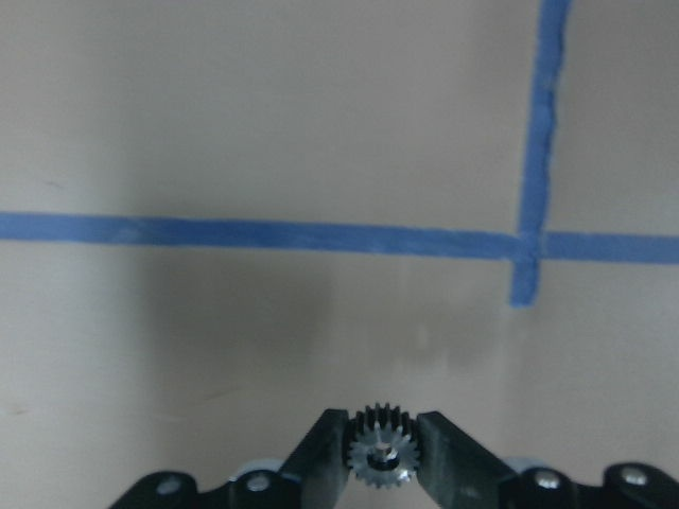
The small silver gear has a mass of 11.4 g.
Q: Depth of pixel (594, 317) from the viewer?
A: 176 millimeters
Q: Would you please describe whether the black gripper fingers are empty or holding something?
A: The fingers are closed around a small silver gear.
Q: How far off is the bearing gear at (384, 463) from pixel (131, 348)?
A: 104 millimeters
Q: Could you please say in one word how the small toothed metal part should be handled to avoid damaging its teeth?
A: Gently.
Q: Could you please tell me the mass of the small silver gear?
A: It is 11.4 g.
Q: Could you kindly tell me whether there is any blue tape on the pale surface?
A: Yes, there are strips of blue tape on the pale surface.
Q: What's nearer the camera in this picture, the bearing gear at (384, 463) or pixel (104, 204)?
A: The bearing gear at (384, 463)
